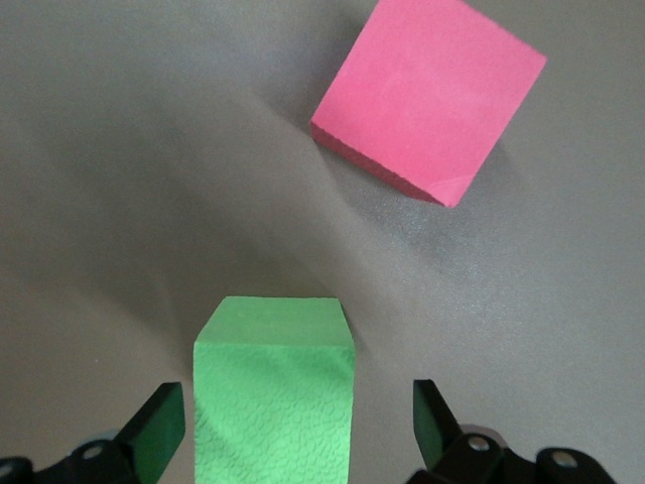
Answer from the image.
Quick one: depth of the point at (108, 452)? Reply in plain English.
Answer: Along the camera's viewing axis, the point at (108, 452) is 0.102 metres out.
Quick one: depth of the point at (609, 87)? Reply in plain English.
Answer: Along the camera's viewing axis, the point at (609, 87) is 0.192 metres out.
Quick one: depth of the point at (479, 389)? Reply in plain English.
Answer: Along the camera's viewing axis, the point at (479, 389) is 0.213 metres out.
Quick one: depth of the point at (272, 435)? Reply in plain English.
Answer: Along the camera's viewing axis, the point at (272, 435) is 0.150 metres out.
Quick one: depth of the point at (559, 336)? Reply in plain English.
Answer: Along the camera's viewing axis, the point at (559, 336) is 0.210 metres out.
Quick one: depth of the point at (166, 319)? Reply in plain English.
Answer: Along the camera's viewing axis, the point at (166, 319) is 0.204 metres out.
